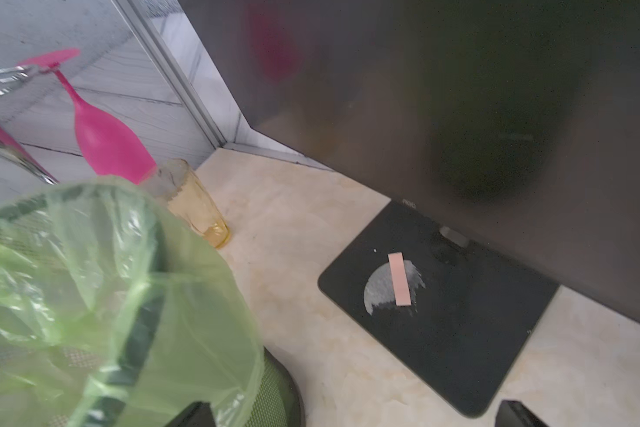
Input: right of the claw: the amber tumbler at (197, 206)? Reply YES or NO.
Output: NO.
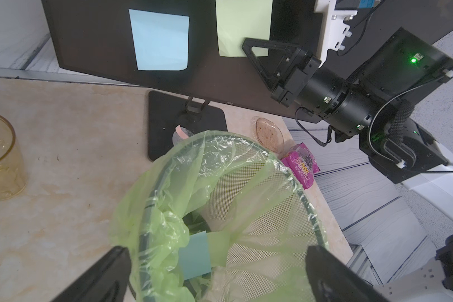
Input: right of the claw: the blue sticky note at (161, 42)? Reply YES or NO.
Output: NO.
